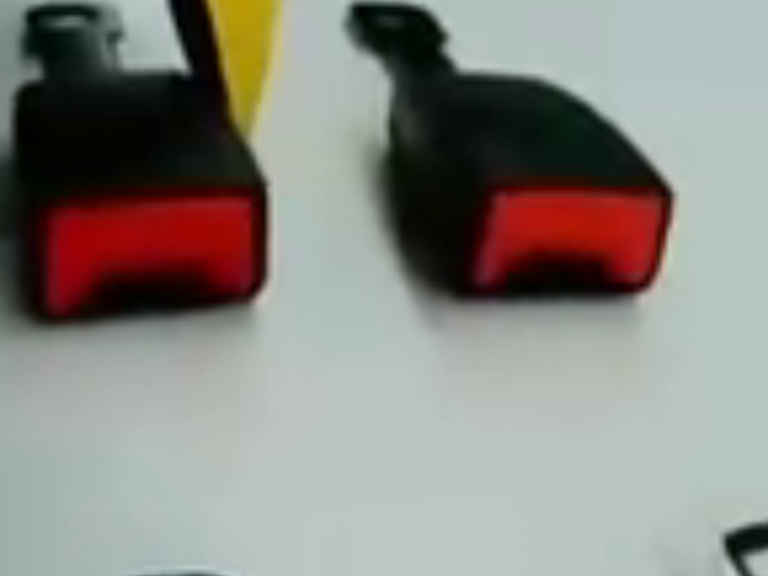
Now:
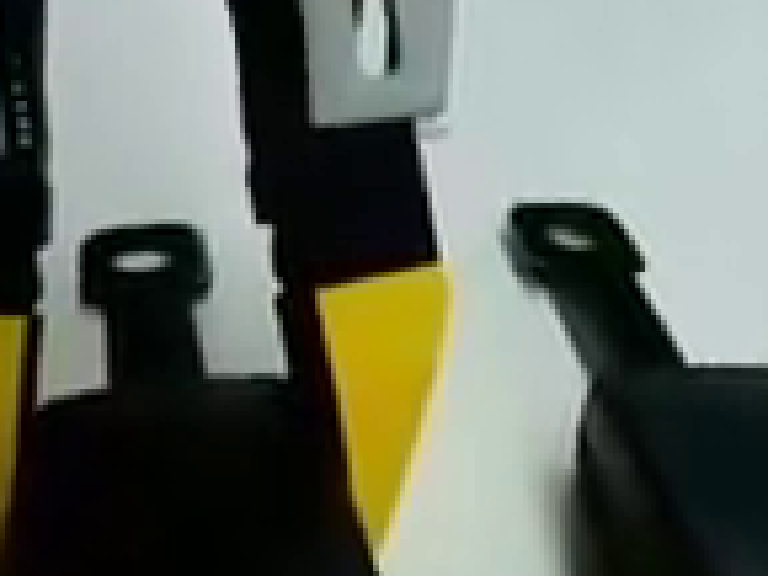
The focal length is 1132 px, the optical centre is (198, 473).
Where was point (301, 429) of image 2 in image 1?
[190, 83]
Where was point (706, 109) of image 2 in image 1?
out of view
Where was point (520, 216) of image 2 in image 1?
[356, 9]
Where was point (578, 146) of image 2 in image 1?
out of view
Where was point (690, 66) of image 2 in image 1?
out of view
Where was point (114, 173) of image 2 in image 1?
out of view
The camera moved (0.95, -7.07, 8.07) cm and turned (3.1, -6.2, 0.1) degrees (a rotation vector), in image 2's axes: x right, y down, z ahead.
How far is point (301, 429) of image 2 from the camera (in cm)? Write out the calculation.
Match in image 1: (190, 83)
Lens distortion: too large to triangulate
Depth ≈ 17.6 cm
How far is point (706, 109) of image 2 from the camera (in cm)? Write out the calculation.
Match in image 1: out of view, so can't triangulate
Depth ≈ 30.9 cm
